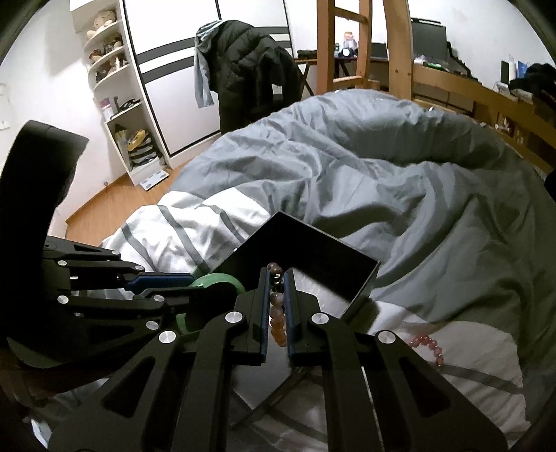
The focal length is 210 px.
Find which of pixel column 253, row 183 and pixel column 142, row 131 lies farther from the camera.
Answer: Pixel column 142, row 131.
Tell me the distance between the camera and pixel column 238, row 78. (in cm)
Answer: 101.1 centimeters.
At what distance from the camera does pixel column 253, row 191 appear (cm)?
Answer: 25.8 centimeters.
If I'm looking through this camera, how far away is pixel column 178, row 158 (cm)?
Answer: 177.8 centimeters.
